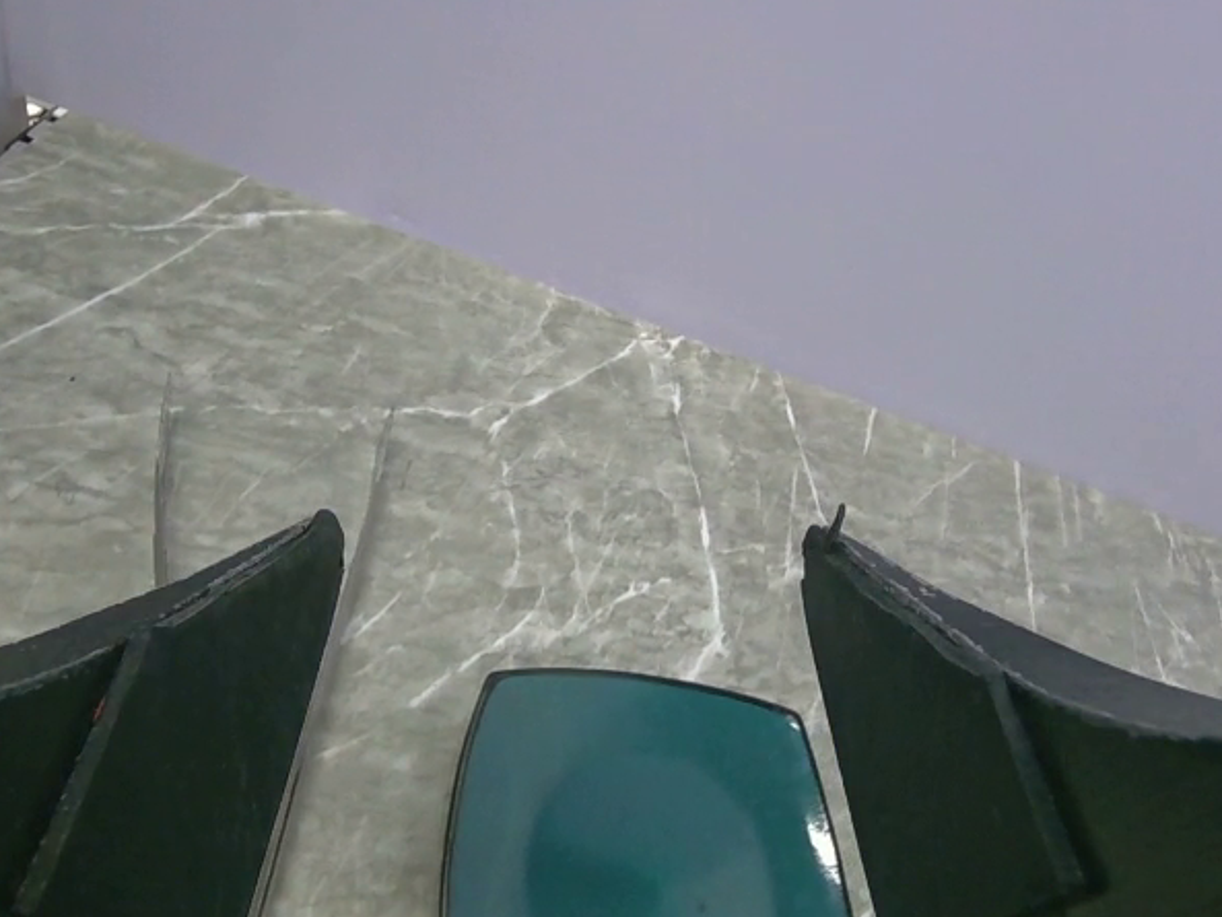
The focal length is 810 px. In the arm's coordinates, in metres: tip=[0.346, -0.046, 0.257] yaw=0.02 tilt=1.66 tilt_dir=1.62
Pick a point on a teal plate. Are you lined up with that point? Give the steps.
Teal plate: pixel (629, 804)
Spot straight below the gripper: (340, 896)
Gap right in the image ≈ 0.114 m
Gap up in the image ≈ 0.047 m
Image right, in the arm's axes = (cos(yaw), sin(yaw)) = (cos(0.02), sin(0.02)) = (1.000, 0.020)
Image up, in the arm's axes = (-sin(yaw), cos(yaw)) = (-0.020, 1.000)
Move = gap right × image right + gap up × image up = 0.114 × (1.000, 0.020) + 0.047 × (-0.020, 1.000) = (0.113, 0.049) m
New position = tip + move = (0.346, -0.046) + (0.113, 0.049) = (0.459, 0.003) m
Length of the move = √(0.113² + 0.049²) = 0.123 m
Lined up (within 0.02 m)? 0.123 ≥ 0.02, so no
